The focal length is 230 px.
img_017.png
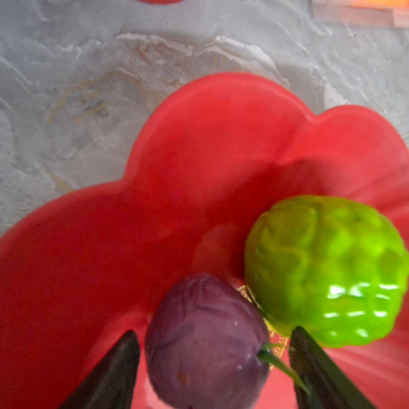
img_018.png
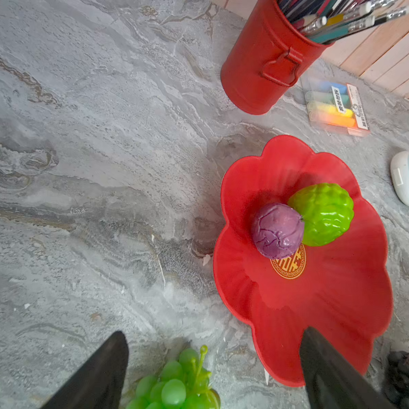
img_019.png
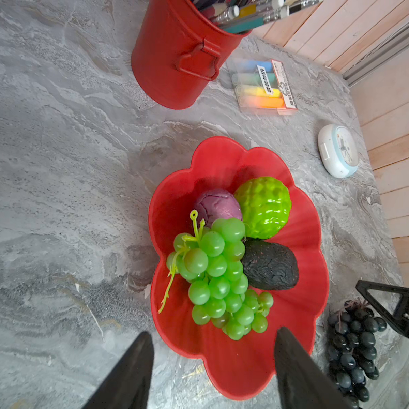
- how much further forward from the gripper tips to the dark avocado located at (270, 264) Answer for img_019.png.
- The forward offset of the dark avocado located at (270, 264) from the gripper's fingertips along the tool axis is 14.2 cm.
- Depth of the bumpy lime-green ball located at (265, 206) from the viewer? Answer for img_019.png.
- The depth of the bumpy lime-green ball located at (265, 206) is 25.1 cm.
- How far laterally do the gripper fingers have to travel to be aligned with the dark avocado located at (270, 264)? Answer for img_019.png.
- The left/right displacement of the dark avocado located at (270, 264) relative to the tool tip is 6.6 cm right.
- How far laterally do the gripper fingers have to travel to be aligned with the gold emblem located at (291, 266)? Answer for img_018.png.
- The lateral move that lines the hand up with the gold emblem located at (291, 266) is 10.2 cm right.
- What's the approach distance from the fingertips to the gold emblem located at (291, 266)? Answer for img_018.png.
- Along where the gripper points, the separation between its tips and the gold emblem located at (291, 266) is 17.0 cm.
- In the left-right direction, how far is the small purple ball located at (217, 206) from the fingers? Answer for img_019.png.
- In the left-right direction, the small purple ball located at (217, 206) is displaced from the claw by 0.6 cm right.
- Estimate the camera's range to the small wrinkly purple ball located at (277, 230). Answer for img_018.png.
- The small wrinkly purple ball located at (277, 230) appears at a camera distance of 23.8 cm.
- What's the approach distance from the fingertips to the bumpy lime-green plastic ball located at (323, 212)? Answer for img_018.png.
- The forward distance from the fingertips along the gripper's axis to the bumpy lime-green plastic ball located at (323, 212) is 16.3 cm.
